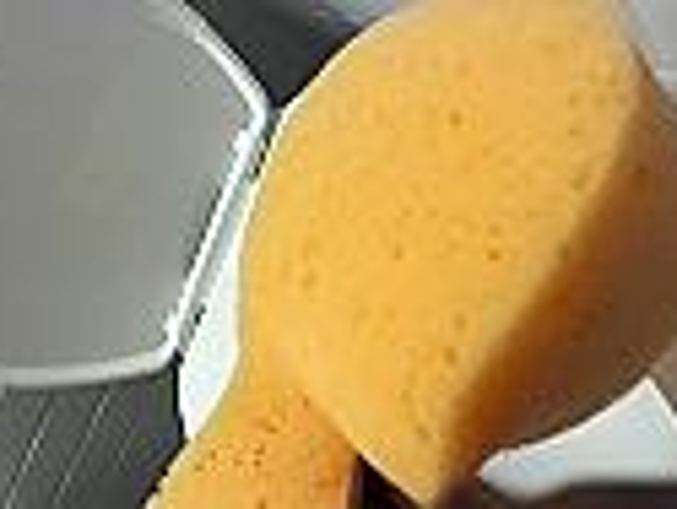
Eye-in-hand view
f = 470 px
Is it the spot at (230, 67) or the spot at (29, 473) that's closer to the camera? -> The spot at (230, 67).
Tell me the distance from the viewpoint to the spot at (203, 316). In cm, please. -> About 45.3 centimetres.
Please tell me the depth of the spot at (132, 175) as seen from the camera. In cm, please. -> About 41.9 centimetres.
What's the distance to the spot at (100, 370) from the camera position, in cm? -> About 43.4 centimetres.
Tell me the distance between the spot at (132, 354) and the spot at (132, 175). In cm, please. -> About 17.3 centimetres.
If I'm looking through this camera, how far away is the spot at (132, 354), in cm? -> About 45.2 centimetres.
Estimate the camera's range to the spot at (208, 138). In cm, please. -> About 43.5 centimetres.
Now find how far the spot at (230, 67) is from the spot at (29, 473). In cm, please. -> About 80.7 centimetres.
